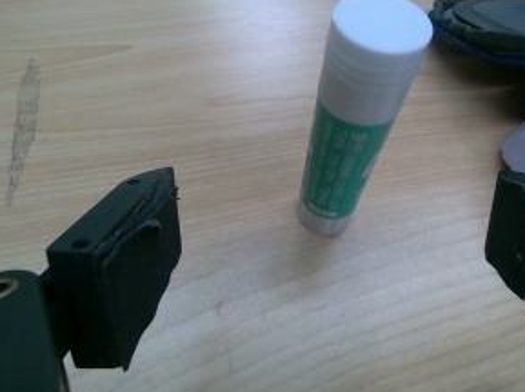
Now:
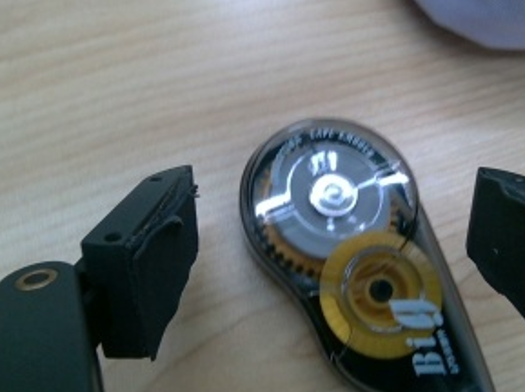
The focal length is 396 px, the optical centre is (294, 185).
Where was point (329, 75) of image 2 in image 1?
[496, 323]
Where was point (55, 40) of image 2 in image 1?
[251, 285]
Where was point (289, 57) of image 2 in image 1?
[458, 303]
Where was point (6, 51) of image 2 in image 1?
[211, 298]
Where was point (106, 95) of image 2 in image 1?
[306, 348]
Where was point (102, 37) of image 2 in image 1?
[291, 281]
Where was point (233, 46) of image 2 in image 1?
[407, 291]
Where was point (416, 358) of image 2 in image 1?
out of view
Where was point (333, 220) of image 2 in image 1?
out of view
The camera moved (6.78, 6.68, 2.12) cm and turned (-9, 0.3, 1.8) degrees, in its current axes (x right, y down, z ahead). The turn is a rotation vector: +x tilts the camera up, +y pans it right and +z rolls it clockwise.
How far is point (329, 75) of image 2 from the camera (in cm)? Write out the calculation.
Match in image 1: (496, 323)
Lens distortion: small
With the camera's turn undone = (496, 323) rotated by (9, -0.3, -1.8) degrees = (489, 250)
Shift in y = 250 - 75 = 175 px
Pixels from centre = 250 - 185 = 65 px
Depth = (focal length × move down - pixels from centre × move ahead) / shift = (396 × 6.68 - 65 × 2.12) / 175 = (2645.28 - 137.8) / 175 = 2507.48 / 175 = 14.3 cm
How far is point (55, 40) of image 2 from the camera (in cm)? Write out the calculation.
Match in image 1: (251, 285)
Lens distortion: small
With the camera's turn undone = (251, 285) rotated by (9, -0.3, -1.8) degrees = (252, 222)
Shift in x = 252 - 55 = 197 px
Pixels from centre = 252 - 294 = -42 px
Depth = (focal length × move right - pixels from centre × move ahead) / shift = (396 × 6.78 - (-42) × 2.12) / 197 = (2684.88 - (-89.04)) / 197 = 2773.92 / 197 = 14.1 cm
